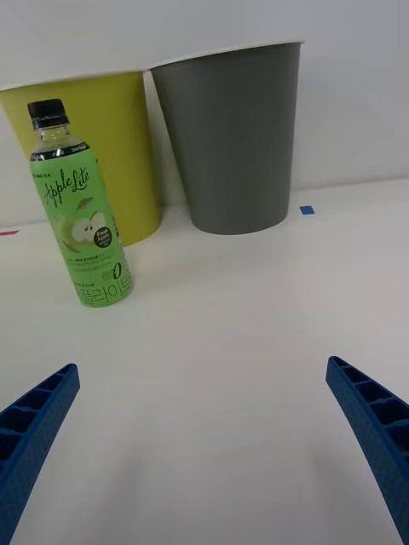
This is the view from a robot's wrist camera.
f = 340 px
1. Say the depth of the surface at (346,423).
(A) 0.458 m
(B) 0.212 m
(B)
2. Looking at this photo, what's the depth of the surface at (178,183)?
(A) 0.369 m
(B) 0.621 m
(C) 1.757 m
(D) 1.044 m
(B)
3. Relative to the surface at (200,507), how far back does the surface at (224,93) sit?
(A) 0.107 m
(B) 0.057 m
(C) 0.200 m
(C)
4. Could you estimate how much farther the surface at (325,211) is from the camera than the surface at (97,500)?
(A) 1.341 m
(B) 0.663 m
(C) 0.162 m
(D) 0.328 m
(D)
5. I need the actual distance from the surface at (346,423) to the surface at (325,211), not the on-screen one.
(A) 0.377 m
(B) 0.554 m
(A)
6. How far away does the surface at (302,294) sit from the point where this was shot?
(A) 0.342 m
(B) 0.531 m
(A)
